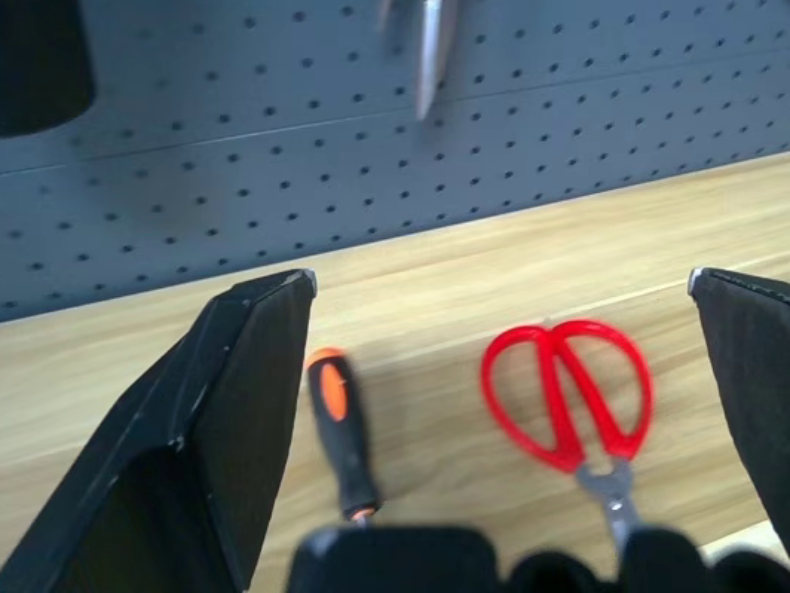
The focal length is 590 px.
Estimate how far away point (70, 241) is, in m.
0.326
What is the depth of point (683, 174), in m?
0.449
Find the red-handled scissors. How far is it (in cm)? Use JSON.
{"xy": [611, 488], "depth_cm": 26.9}
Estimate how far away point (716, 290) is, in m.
0.100
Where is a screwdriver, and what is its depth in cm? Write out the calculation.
Pixel: (336, 399)
Endpoints: (320, 441), (367, 432)
Size in the image = √((367 − 320)² + (441 − 432)²) = 48 px
Real size ≈ 2.2 cm
Depth = focal length × real size ÷ size in the image = 590 × 2.2 ÷ 48 = 27.0 cm
